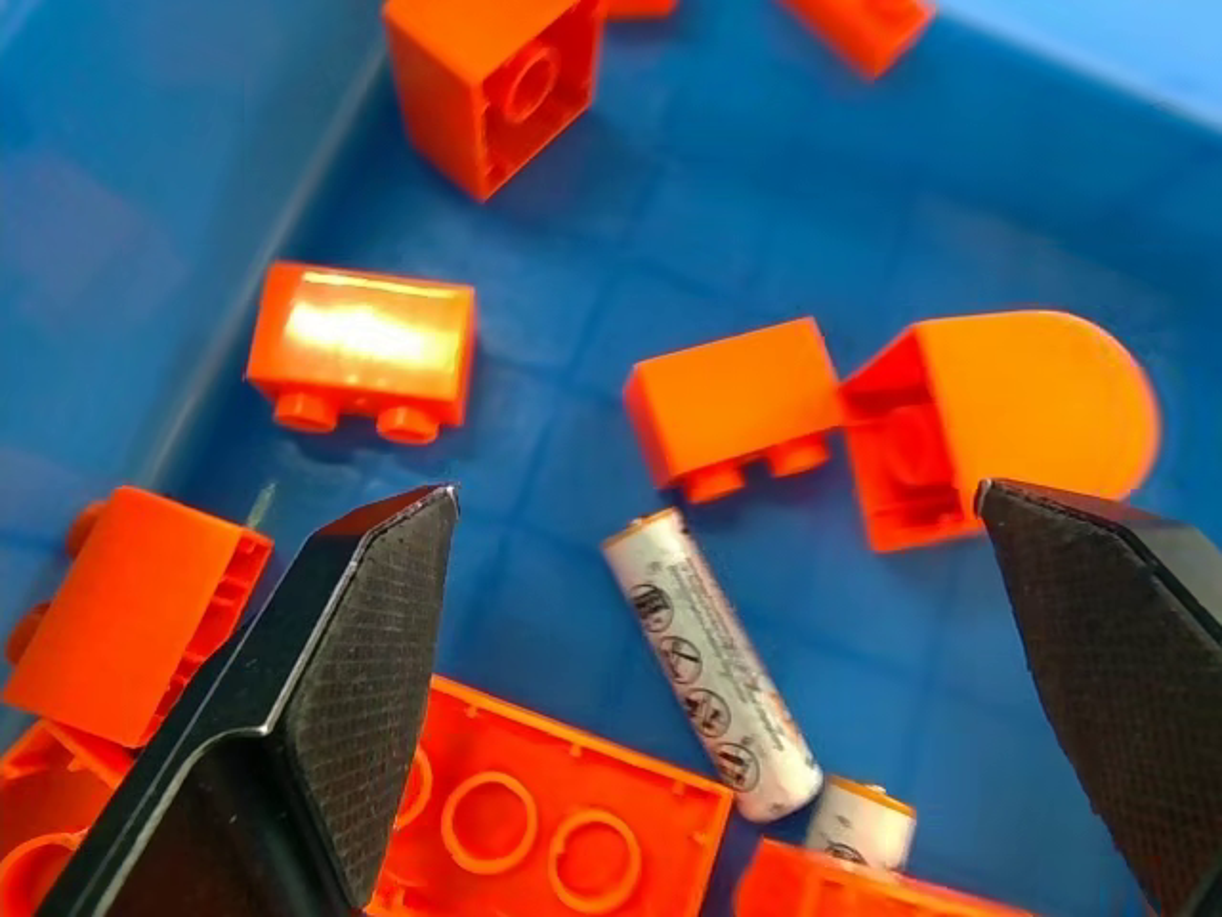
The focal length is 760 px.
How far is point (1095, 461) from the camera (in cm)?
11.2
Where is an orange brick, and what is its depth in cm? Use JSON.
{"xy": [537, 822], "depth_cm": 10.8}
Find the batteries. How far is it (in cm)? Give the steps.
Pixel: (713, 661)
Endpoints: (632, 521), (792, 811)
Apparent span = √((792 − 632)² + (811 − 521)²) = 331 px
Real span ≈ 5.2 cm
Depth = focal length × real span ÷ apparent span = 760 × 5.2 ÷ 331 = 11.9 cm
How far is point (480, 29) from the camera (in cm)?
12.3
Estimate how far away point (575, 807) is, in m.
0.110
